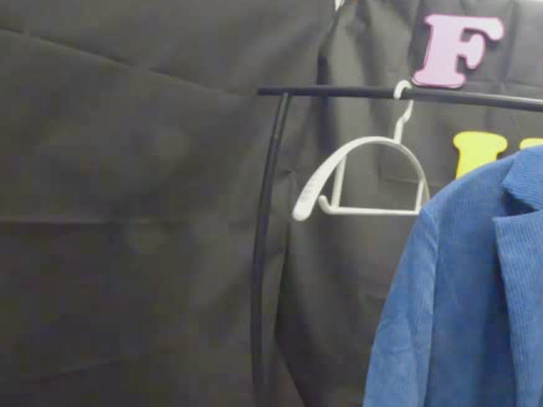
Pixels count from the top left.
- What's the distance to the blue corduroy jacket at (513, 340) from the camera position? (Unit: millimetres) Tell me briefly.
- From the viewpoint of this photo, the blue corduroy jacket at (513, 340) is 264 mm away.
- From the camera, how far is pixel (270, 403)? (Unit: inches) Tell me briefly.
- The distance from the camera to pixel (270, 403) is 45.9 in.
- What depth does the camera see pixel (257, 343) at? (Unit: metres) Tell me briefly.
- Seen from the camera, pixel (257, 343) lies at a depth of 0.658 m.
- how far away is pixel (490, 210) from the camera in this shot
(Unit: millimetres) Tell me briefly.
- Pixel (490, 210) lies at roughly 329 mm from the camera.
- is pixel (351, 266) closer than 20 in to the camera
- no
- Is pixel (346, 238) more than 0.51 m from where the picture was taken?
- yes
